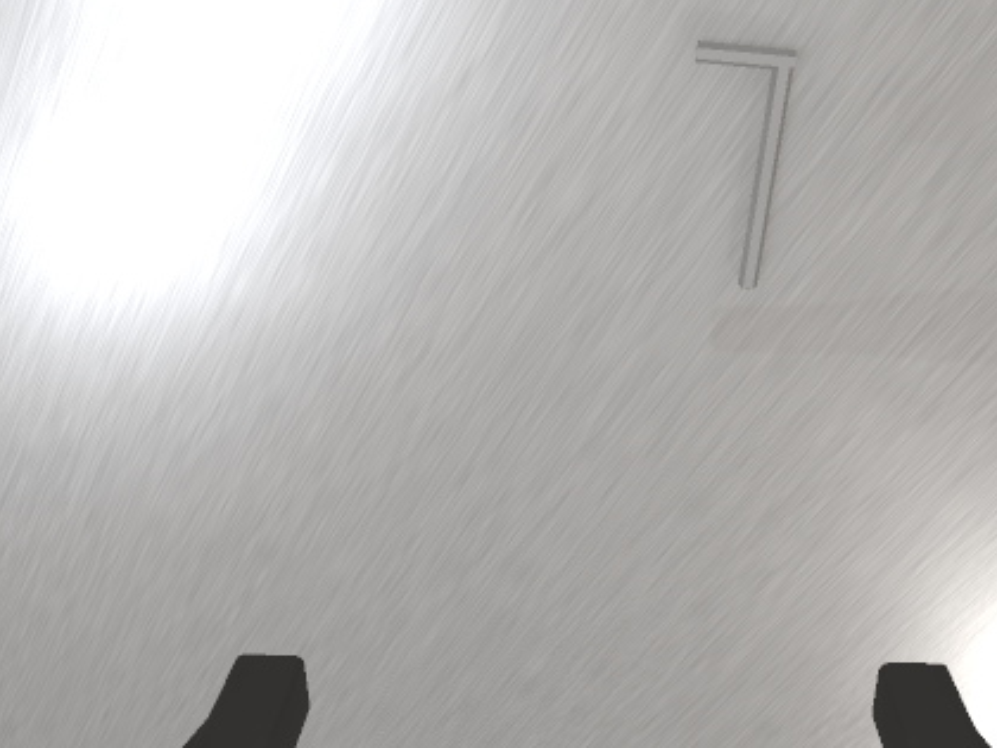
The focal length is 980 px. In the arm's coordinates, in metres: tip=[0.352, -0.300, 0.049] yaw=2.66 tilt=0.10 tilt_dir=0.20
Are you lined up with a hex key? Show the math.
Hex key: pixel (767, 143)
Where the gripper would land: (631, 310)
Error right in the image ≈ 0.030 m
Error up in the image ≈ 0.045 m
Image right, in the arm's axes = (cos(yaw), sin(yaw)) = (cos(2.66), sin(2.66)) = (-0.886, 0.463)
Image up, in the arm's axes = (-sin(yaw), cos(yaw)) = (-0.463, -0.886)
Move = error right × image right + error up × image up = 0.030 × (-0.886, 0.463) + 0.045 × (-0.463, -0.886) = (-0.047, -0.026) m
New position = tip + move = (0.352, -0.300) + (-0.047, -0.026) = (0.305, -0.326) m
Distance to move = √((-0.047)² + (-0.026)²) = 0.054 m
Lined up (within 0.02 m)? 0.054 ≥ 0.02, so no
